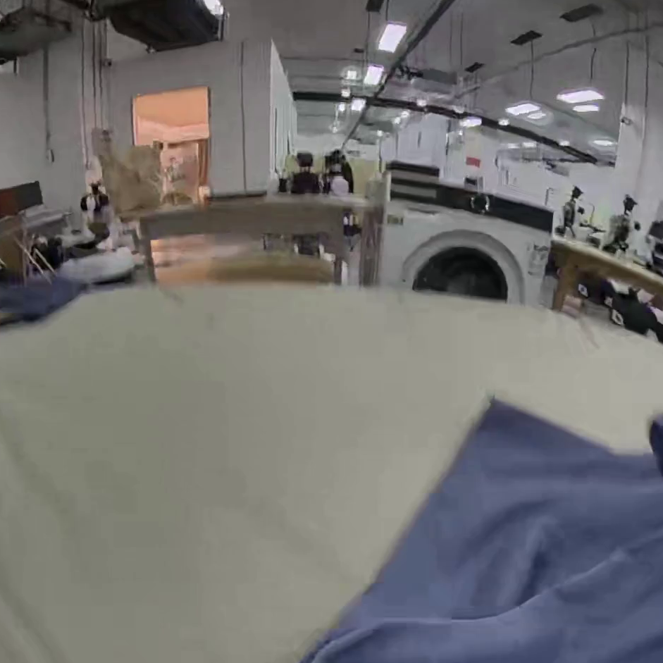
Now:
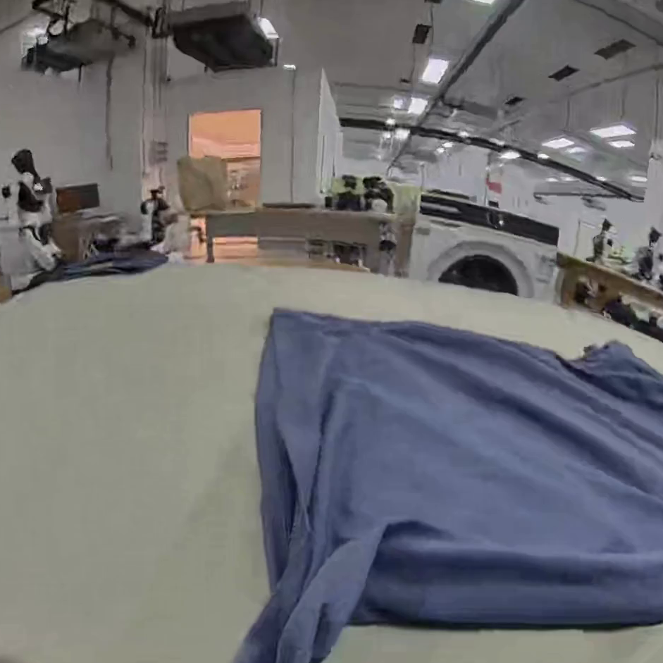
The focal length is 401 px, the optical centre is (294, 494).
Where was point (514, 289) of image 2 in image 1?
[504, 286]
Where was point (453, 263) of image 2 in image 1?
[431, 256]
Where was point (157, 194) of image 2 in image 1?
[98, 188]
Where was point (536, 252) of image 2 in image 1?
[527, 241]
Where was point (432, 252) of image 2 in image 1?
[406, 245]
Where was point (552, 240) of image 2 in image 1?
[545, 226]
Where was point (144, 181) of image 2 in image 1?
[87, 173]
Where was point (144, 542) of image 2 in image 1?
out of view
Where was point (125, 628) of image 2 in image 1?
out of view
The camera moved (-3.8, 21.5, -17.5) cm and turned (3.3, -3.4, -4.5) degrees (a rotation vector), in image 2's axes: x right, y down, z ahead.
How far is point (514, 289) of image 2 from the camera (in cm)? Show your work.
Match in image 1: (504, 286)
Lens distortion: too large to triangulate
Depth by eye: about 130.4 cm
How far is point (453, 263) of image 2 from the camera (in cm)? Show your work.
Match in image 1: (431, 256)
Lens distortion: too large to triangulate
Depth by eye: about 128.2 cm
